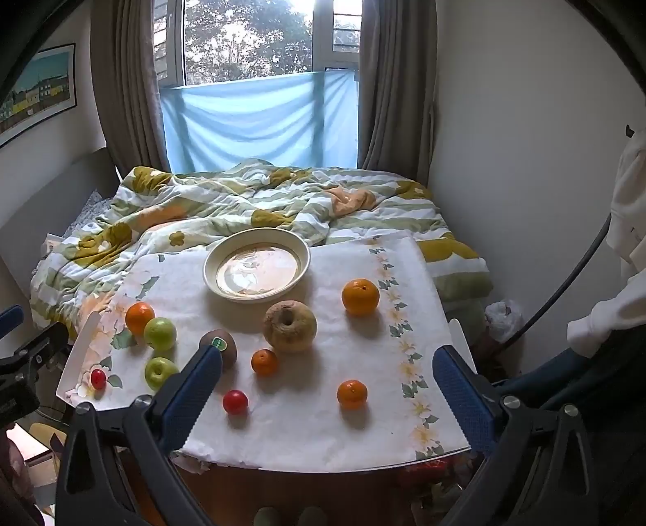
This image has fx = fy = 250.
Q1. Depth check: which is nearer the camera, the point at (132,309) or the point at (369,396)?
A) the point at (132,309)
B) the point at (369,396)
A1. B

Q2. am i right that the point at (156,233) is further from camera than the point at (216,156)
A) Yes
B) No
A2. B

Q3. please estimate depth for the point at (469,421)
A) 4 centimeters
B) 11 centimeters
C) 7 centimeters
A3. C

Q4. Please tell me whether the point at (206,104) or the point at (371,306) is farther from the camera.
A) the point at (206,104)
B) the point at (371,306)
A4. A

